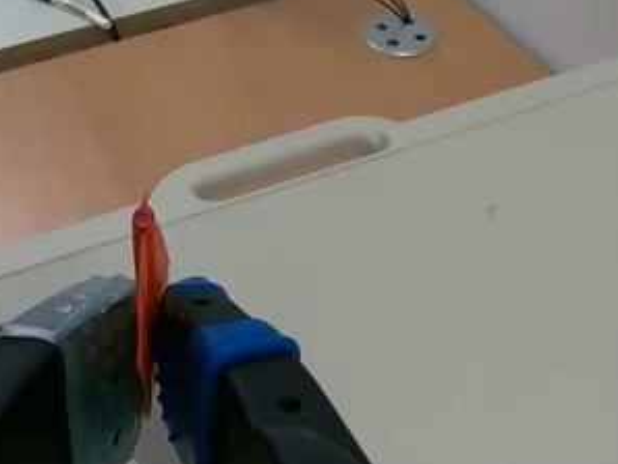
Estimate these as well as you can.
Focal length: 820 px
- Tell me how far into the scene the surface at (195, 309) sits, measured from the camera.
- 4.5 in.
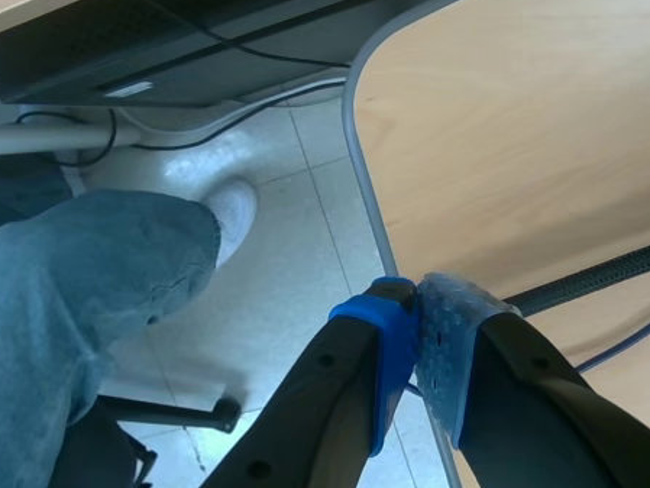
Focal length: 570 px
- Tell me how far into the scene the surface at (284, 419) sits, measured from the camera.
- 3.0 in.
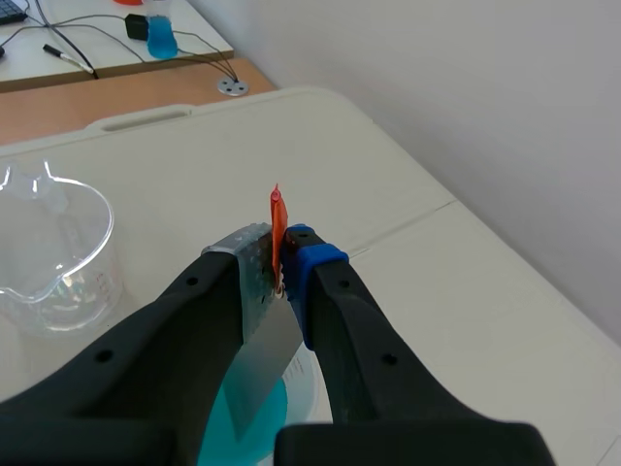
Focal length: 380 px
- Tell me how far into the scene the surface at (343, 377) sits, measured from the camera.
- 2.9 in.
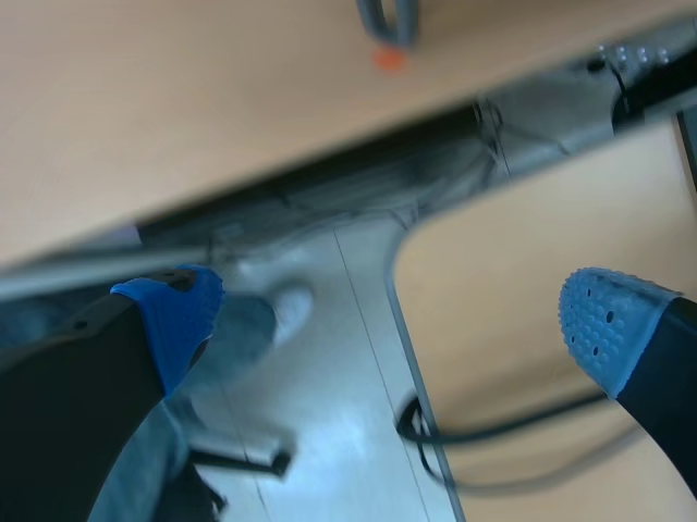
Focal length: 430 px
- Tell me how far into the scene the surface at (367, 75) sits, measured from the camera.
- 14.3 in.
